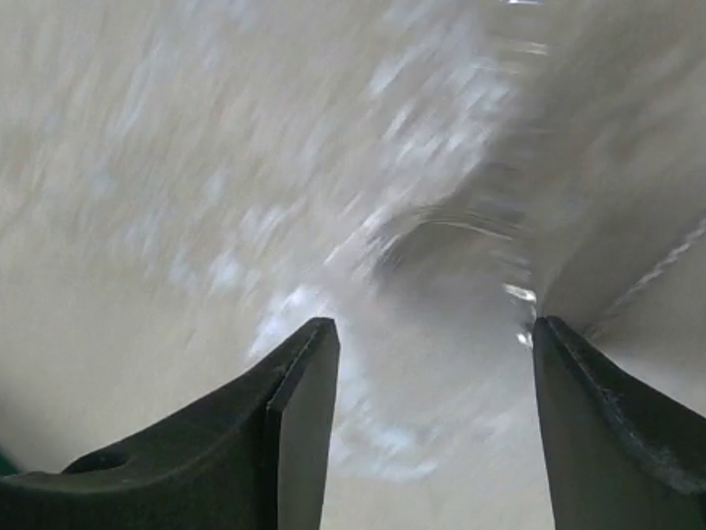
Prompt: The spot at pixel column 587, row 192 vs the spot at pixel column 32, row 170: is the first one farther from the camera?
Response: no

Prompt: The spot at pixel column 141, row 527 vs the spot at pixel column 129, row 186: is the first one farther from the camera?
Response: no

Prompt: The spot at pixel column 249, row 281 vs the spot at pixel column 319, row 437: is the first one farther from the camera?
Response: yes

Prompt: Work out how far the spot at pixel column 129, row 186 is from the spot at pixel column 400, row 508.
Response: 11 centimeters

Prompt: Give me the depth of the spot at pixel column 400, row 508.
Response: 19 centimeters

